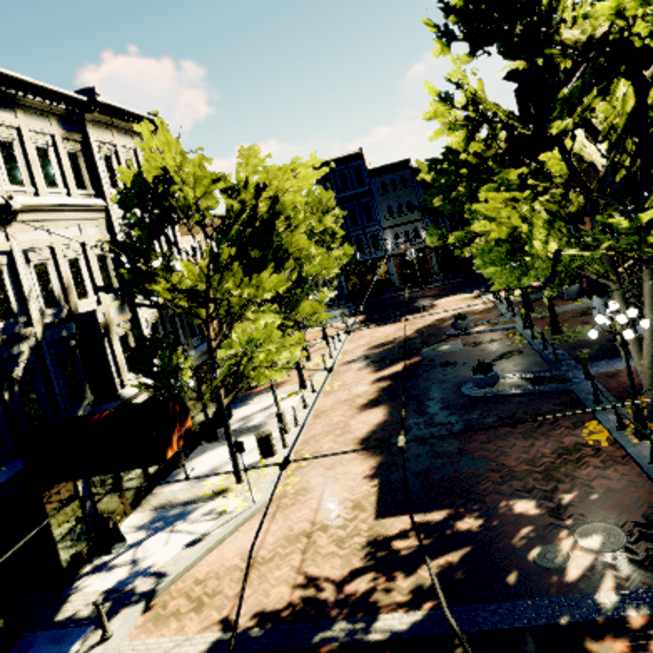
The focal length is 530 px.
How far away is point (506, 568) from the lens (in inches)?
452

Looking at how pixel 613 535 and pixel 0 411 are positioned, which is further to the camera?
pixel 0 411

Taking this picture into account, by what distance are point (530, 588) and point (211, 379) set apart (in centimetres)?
1723

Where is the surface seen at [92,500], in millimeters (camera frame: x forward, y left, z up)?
(16083, 6840, -4977)

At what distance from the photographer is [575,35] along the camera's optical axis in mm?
13472

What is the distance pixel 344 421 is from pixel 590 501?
33.6 feet

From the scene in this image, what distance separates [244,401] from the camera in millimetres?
27502

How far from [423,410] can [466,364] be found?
197 inches

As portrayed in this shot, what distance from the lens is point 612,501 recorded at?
12.7 meters

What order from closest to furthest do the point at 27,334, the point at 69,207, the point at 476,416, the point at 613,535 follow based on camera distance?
the point at 613,535 → the point at 27,334 → the point at 69,207 → the point at 476,416

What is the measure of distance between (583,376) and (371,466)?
8.50 m

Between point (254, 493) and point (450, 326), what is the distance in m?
19.1

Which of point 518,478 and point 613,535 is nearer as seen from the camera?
point 613,535

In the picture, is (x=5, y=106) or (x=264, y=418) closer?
(x=5, y=106)

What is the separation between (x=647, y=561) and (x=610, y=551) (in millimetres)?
632

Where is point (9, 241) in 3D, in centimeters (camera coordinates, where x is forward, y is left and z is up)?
(1441, 884, 240)

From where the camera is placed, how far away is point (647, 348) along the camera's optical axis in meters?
14.7

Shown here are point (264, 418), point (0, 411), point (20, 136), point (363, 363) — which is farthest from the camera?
point (363, 363)

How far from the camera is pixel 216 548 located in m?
14.9

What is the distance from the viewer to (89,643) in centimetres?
1220

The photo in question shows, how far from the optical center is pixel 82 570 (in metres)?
15.3

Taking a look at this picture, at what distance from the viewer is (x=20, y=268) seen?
1467cm

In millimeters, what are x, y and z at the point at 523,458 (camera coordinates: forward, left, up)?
(15504, -5424, -3547)
